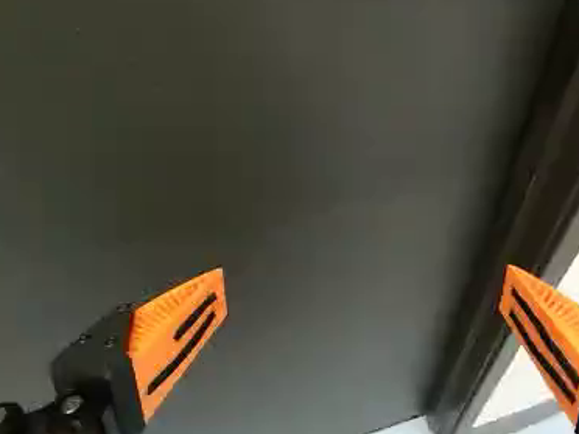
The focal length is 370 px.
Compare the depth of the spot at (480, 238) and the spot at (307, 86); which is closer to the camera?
spot at (307, 86)
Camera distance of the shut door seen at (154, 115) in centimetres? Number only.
28.8
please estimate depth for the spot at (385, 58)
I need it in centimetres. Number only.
27.6
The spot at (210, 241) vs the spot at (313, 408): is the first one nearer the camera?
yes
